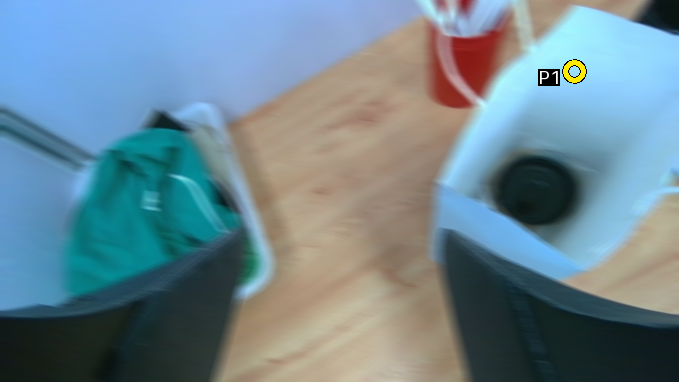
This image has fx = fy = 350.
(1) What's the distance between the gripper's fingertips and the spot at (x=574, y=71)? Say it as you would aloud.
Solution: thirty-four centimetres
